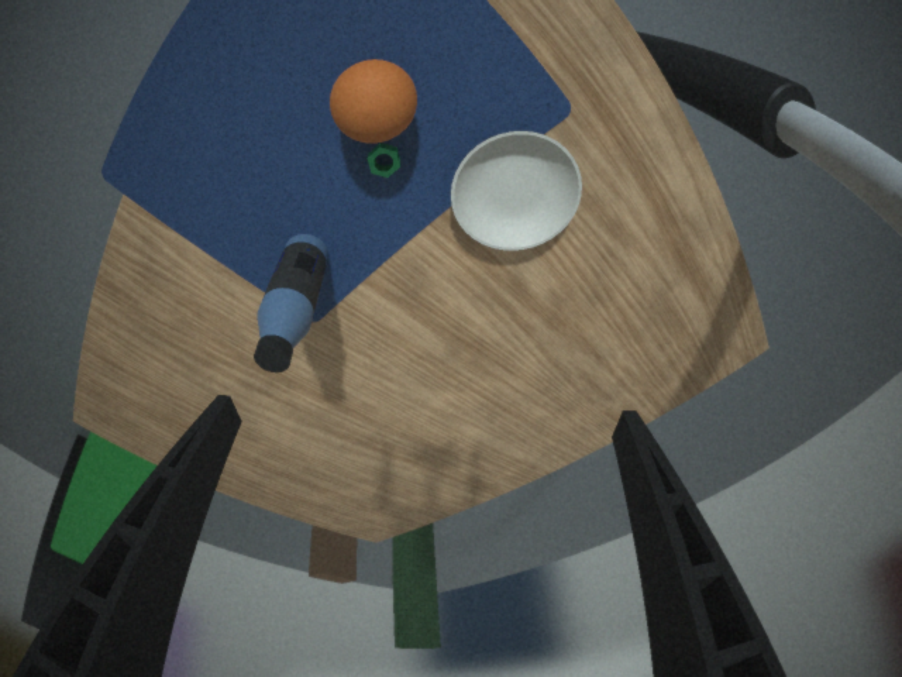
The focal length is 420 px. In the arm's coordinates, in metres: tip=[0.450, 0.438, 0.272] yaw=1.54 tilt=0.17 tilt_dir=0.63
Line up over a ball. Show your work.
Ball: pixel (372, 100)
Spot straight below the gripper: (416, 114)
Error right in the picture ≈ -0.029 m
Error up in the picture ≈ 0.028 m
Picture right, in the arm's axes = (cos(yaw), sin(yaw)) = (cos(1.54), sin(1.54)) = (0.031, 1.000)
Picture up, in the arm's axes = (-sin(yaw), cos(yaw)) = (-1.000, 0.031)
Move = error right × picture right + error up × picture up = -0.029 × (0.031, 1.000) + 0.028 × (-1.000, 0.031) = (-0.029, -0.028) m
New position = tip + move = (0.450, 0.438) + (-0.029, -0.028) = (0.421, 0.410) m
Length of the move = √((-0.029)² + (-0.028)²) = 0.040 m
Lined up already (within 0.02 m)? 0.040 ≥ 0.02, so no
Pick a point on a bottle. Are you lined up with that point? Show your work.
Bottle: pixel (289, 301)
Spot straight below the gripper: (416, 114)
Error right in the picture ≈ -0.108 m
Error up in the picture ≈ -0.115 m
Picture right, in the arm's axes = (cos(yaw), sin(yaw)) = (cos(1.54), sin(1.54)) = (0.031, 1.000)
Picture up, in the arm's axes = (-sin(yaw), cos(yaw)) = (-1.000, 0.031)
Move = error right × picture right + error up × picture up = -0.108 × (0.031, 1.000) + (-0.115) × (-1.000, 0.031) = (0.112, -0.112) m
New position = tip + move = (0.450, 0.438) + (0.112, -0.112) = (0.562, 0.326) m
Length of the move = √(0.112² + (-0.112)²) = 0.158 m
Lined up (within 0.02 m)? 0.158 ≥ 0.02, so no
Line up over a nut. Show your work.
Nut: pixel (381, 168)
Spot straight below the gripper: (416, 114)
Error right in the picture ≈ -0.033 m
Error up in the picture ≈ -0.047 m
Picture right, in the arm's axes = (cos(yaw), sin(yaw)) = (cos(1.54), sin(1.54)) = (0.031, 1.000)
Picture up, in the arm's axes = (-sin(yaw), cos(yaw)) = (-1.000, 0.031)
Move = error right × picture right + error up × picture up = -0.033 × (0.031, 1.000) + (-0.047) × (-1.000, 0.031) = (0.046, -0.034) m
New position = tip + move = (0.450, 0.438) + (0.046, -0.034) = (0.496, 0.404) m
Length of the move = √(0.046² + (-0.034)²) = 0.057 m
Lined up already (within 0.02 m)? 0.057 ≥ 0.02, so no
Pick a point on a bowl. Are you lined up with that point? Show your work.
Bowl: pixel (516, 191)
Spot straight below the gripper: (416, 114)
Error right in the picture ≈ 0.091 m
Error up in the picture ≈ -0.074 m
Picture right, in the arm's axes = (cos(yaw), sin(yaw)) = (cos(1.54), sin(1.54)) = (0.031, 1.000)
Picture up, in the arm's axes = (-sin(yaw), cos(yaw)) = (-1.000, 0.031)
Move = error right × picture right + error up × picture up = 0.091 × (0.031, 1.000) + (-0.074) × (-1.000, 0.031) = (0.077, 0.089) m
New position = tip + move = (0.450, 0.438) + (0.077, 0.089) = (0.527, 0.527) m
Length of the move = √(0.077² + 0.089²) = 0.118 m
Lined up (within 0.02 m)? 0.118 ≥ 0.02, so no
